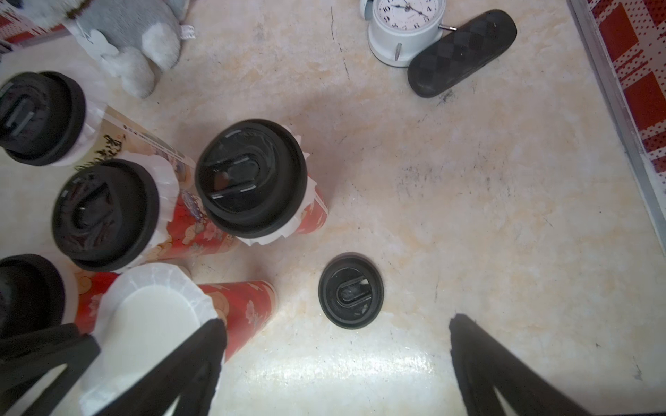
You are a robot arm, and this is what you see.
Name the horizontal side of the black plastic lid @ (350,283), as seen in the picture, where the gripper is.
=> Left
Would moving right or moving left take the gripper toward the white alarm clock?
=> Right
Say whether the black plastic lid appears up or down from the white alarm clock in the image.
=> Down
